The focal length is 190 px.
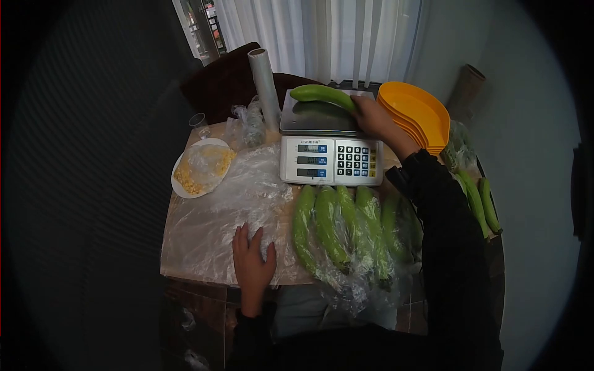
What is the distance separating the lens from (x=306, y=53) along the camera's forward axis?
1.53 meters

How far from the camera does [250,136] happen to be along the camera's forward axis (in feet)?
1.84

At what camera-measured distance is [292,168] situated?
506 millimetres

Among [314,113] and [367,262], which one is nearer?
[367,262]

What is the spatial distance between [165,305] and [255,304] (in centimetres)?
126.1

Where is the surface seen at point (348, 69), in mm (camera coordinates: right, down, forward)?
(558, -1294, 1665)

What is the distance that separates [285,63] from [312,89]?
1.61 meters

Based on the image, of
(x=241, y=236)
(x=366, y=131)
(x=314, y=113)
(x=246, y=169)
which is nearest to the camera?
(x=366, y=131)

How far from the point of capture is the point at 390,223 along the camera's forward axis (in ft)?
1.37

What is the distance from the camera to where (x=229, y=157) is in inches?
22.80

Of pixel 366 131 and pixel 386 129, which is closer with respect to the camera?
pixel 386 129

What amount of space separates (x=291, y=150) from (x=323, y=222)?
206 mm

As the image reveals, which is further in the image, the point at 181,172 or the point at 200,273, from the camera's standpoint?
the point at 181,172

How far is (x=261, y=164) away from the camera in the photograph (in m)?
0.57

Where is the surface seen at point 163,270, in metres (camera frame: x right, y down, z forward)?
(-0.407, 0.243, 0.442)

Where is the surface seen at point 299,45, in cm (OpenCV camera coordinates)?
(3.2, -144.3, 146.2)

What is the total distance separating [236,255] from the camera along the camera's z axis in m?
0.43

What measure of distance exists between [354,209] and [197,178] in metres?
0.44

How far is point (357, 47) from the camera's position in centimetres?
139.7

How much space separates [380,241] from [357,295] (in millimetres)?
133

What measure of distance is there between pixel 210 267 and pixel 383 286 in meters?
0.44

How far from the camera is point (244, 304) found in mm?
370

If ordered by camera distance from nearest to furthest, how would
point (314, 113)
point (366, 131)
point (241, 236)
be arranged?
1. point (366, 131)
2. point (241, 236)
3. point (314, 113)
